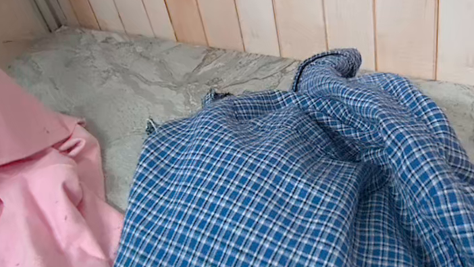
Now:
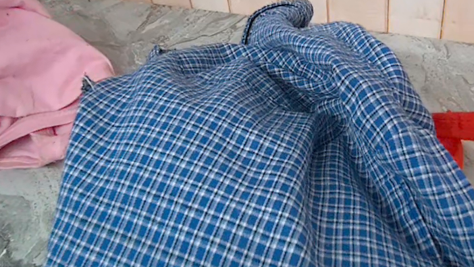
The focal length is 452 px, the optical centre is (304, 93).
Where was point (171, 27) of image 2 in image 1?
[225, 69]
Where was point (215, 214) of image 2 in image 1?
[264, 260]
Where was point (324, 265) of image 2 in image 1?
out of view
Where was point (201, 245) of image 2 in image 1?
out of view
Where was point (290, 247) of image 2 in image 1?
out of view
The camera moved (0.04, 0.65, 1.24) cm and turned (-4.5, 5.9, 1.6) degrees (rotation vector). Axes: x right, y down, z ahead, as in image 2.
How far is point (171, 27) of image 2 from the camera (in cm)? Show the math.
In image 1: (225, 69)
Lens distortion: small
Without the rotation = (225, 69) rotated by (4.5, -5.9, -1.6) degrees = (174, 35)
Parallax in y = 35 − 27 = 8 px, too small to triangulate
Depth ≈ 58.9 cm
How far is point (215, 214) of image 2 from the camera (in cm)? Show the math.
In image 1: (264, 260)
Lens distortion: small, but non-square pixels can throw off triangulation
Depth ≈ 18.0 cm
